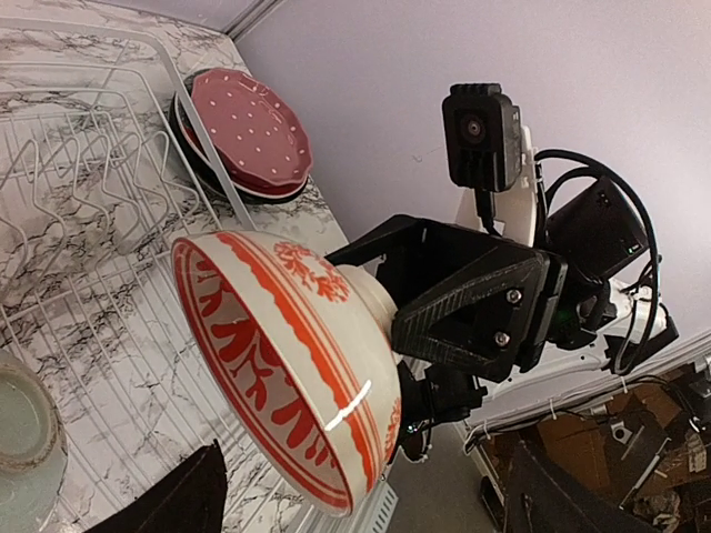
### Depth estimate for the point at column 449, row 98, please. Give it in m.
Maybe 0.169 metres.

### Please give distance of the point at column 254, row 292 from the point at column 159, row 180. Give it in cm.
Just about 35.0 centimetres.

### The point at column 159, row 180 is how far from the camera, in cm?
I'd estimate 36.6 centimetres.

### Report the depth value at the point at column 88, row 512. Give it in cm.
I'd say 17.6 centimetres.

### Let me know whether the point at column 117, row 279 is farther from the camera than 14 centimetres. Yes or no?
Yes

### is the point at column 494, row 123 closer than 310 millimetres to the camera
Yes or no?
Yes

